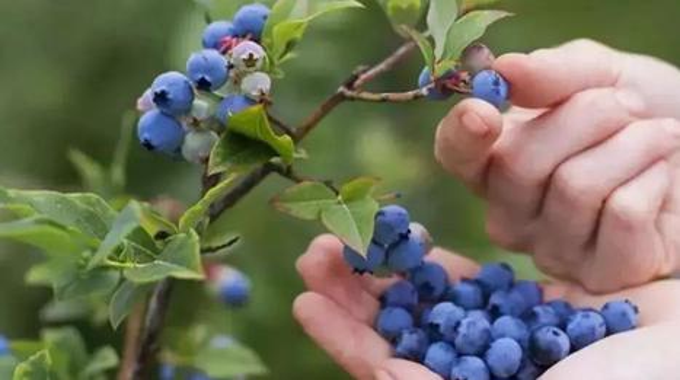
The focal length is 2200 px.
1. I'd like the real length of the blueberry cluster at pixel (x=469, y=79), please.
About 3.1cm.
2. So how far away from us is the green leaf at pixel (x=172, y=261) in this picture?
Depth: 74.7cm.
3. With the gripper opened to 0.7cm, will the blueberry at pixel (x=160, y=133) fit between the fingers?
No
